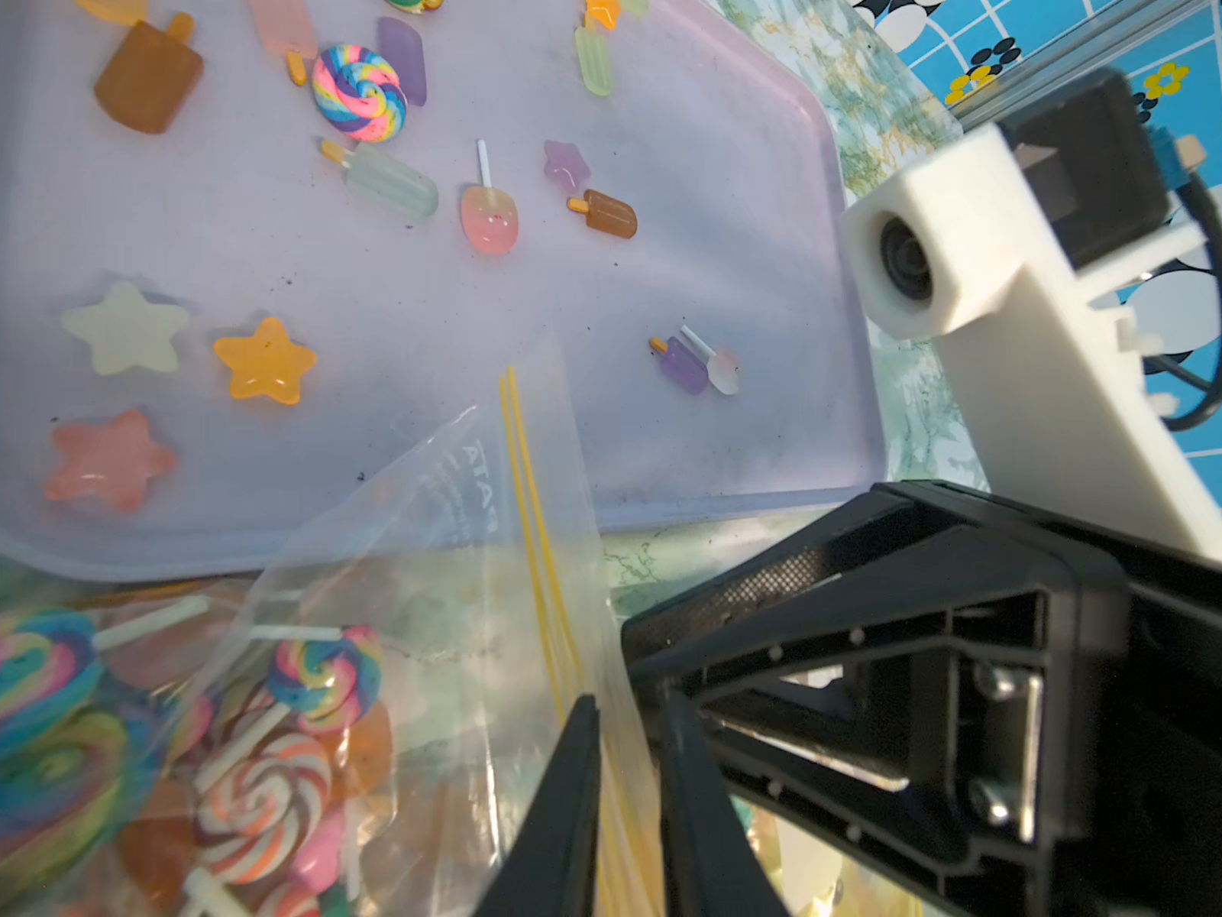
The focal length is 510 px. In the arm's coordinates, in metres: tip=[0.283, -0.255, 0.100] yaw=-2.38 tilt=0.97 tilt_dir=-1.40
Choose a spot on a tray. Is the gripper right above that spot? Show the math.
Tray: at (211, 212)
Going straight down, the gripper lands at: (441, 667)
Offset right in the image ≈ -0.078 m
Offset up in the image ≈ 0.116 m
Image right, in the arm's axes = (cos(yaw), sin(yaw)) = (cos(-2.38), sin(-2.38)) = (-0.724, -0.690)
Image up, in the arm's axes = (-sin(yaw), cos(yaw)) = (0.690, -0.724)
Move = offset right × image right + offset up × image up = -0.078 × (-0.724, -0.690) + 0.116 × (0.690, -0.724) = (0.137, -0.030) m
Target = tip + move = (0.283, -0.255) + (0.137, -0.030) = (0.420, -0.285) m
Distance to move = √(0.137² + (-0.030)²) = 0.140 m
Lined up (within 0.02 m)? 0.140 ≥ 0.02, so no
